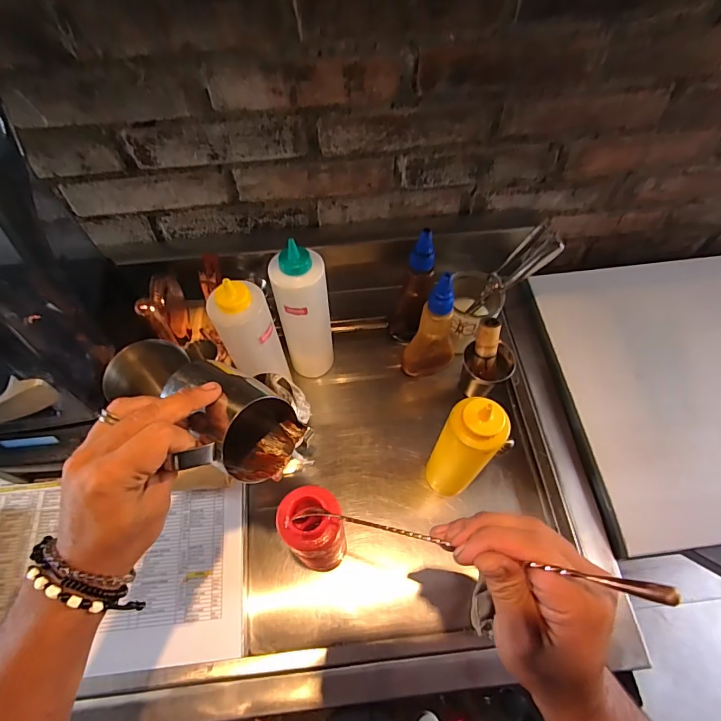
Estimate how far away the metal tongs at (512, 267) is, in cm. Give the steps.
Edges: (471, 315), (555, 231)
Physical size ≈ 17.1 cm
Apparent size = √((555 − 471)² + (315 − 231)²) = 119 px
Focal length ≈ 430 px
Depth = focal length × physical size / apparent size = 430 × 17.1 / 119 = 61.8 cm
